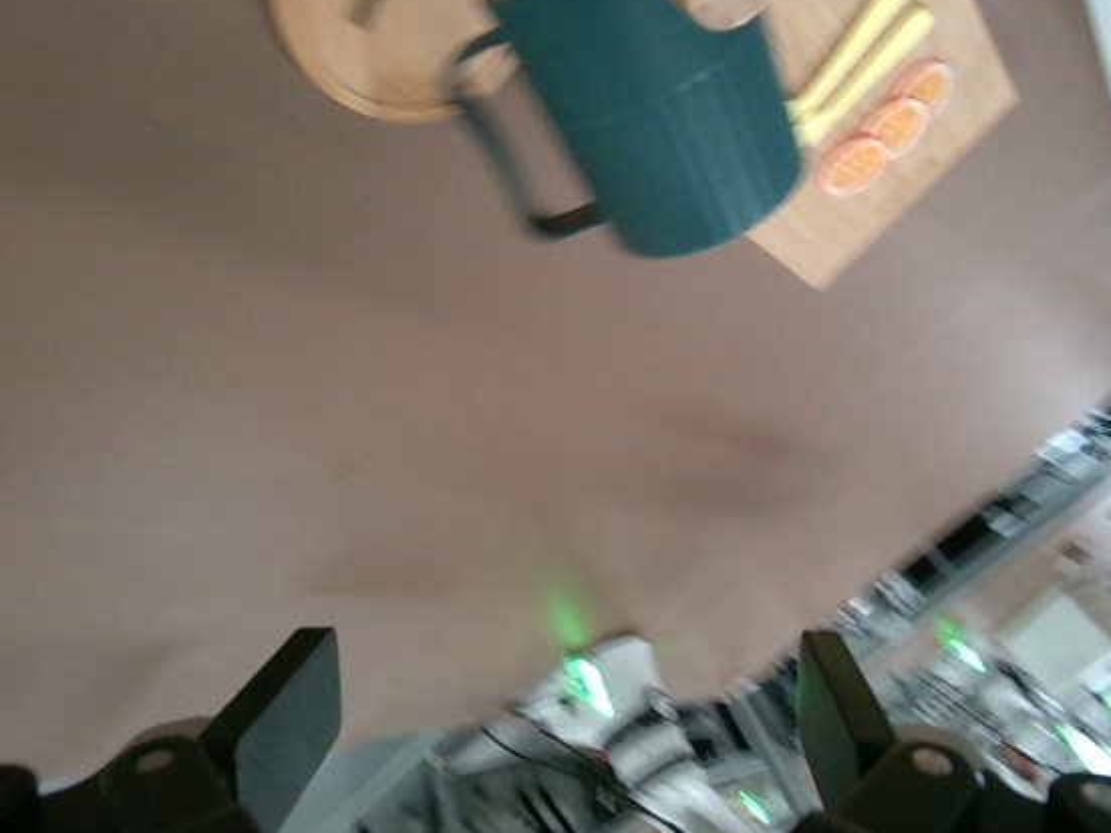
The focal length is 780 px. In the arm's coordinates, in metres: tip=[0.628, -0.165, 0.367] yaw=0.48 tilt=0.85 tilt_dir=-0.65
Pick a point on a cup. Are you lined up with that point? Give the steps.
Cup: at (663, 105)
Spot straight below the gripper: (273, 23)
Error right in the image ~ 0.076 m
Error up in the image ~ 0.062 m (measured parallel to the ground, though from here the point appears below the landing spot)
Image right, in the arm's axes = (cos(yaw), sin(yaw)) = (cos(0.48), sin(0.48)) = (0.887, 0.462)
Image up, in the arm's axes = (-sin(yaw), cos(yaw)) = (-0.462, 0.887)
Move = error right * image right + error up * image up = 0.076 * (0.887, 0.462) + 0.062 * (-0.462, 0.887) = (0.039, 0.090) m
Target = tip + move = (0.628, -0.165) + (0.039, 0.090) = (0.667, -0.075) m
Distance to move = sqrt(0.039**2 + 0.090**2) = 0.098 m
Lined up (within 0.02 m)? 0.098 >= 0.02, so no
